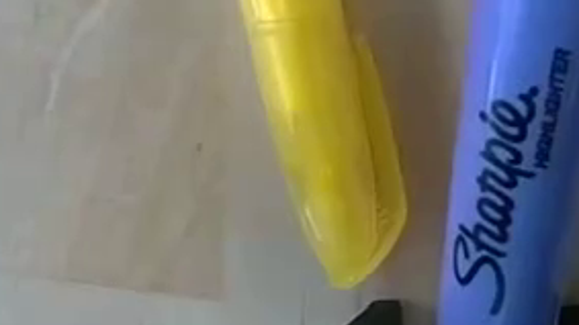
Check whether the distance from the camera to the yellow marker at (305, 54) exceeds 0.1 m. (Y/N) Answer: N
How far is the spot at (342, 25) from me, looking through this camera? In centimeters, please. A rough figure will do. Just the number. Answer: 8
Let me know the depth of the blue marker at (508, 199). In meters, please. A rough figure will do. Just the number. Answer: 0.08
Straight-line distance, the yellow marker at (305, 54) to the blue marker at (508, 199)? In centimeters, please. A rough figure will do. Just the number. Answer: 3
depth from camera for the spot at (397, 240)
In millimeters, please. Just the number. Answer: 97
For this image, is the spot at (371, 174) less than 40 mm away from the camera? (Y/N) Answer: N
